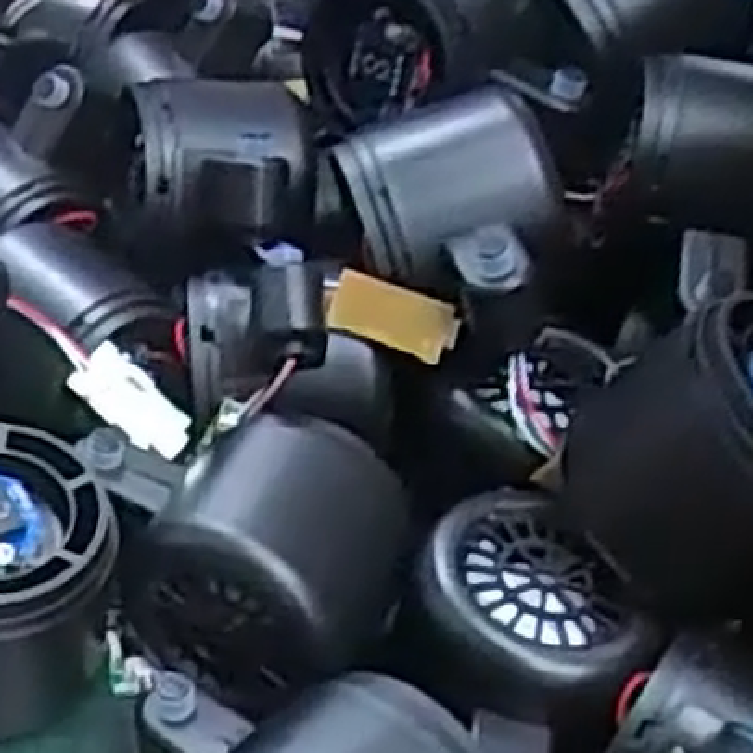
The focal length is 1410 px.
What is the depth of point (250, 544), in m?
0.309
